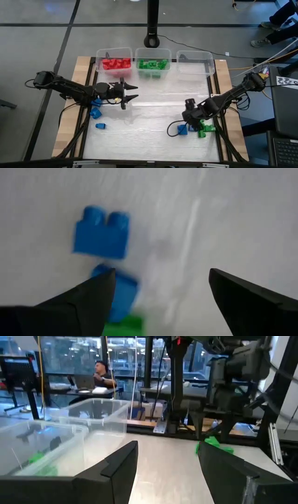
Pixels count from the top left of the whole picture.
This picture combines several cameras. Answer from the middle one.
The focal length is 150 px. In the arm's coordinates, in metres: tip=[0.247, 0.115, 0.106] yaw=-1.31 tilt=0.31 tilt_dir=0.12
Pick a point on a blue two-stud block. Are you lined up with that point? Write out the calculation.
Blue two-stud block: pixel (101, 233)
Where the gripper would land: (151, 261)
Gap right in the picture ≈ -0.064 m
Gap up in the picture ≈ 0.037 m
Picture right, in the arm's axes = (cos(yaw), sin(yaw)) = (cos(-1.31), sin(-1.31)) = (0.258, -0.966)
Picture up, in the arm's axes = (-sin(yaw), cos(yaw)) = (0.966, 0.258)
Move = gap right · picture right + gap up · picture up = -0.064 · (0.258, -0.966) + 0.037 · (0.966, 0.258) = (0.019, 0.071) m
Goal = tip + move = (0.247, 0.115) + (0.019, 0.071) = (0.266, 0.186) m
Distance to move = √(0.019² + 0.071²) = 0.073 m
Lined up (within 0.02 m)? 0.073 ≥ 0.02, so no
